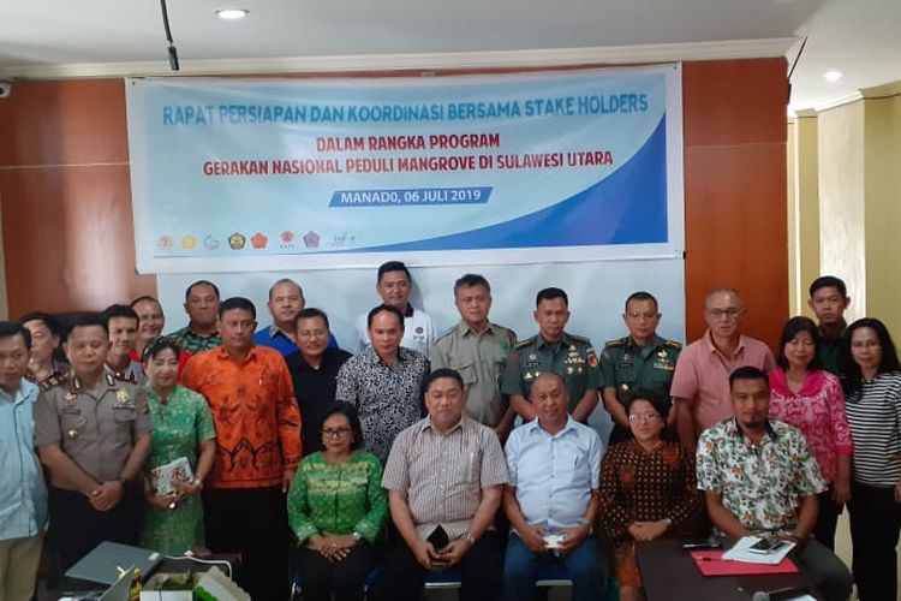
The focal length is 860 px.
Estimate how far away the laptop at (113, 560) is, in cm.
289.5
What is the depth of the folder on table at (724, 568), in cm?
278.7
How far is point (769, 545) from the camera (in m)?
2.926
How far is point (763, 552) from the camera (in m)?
2.861
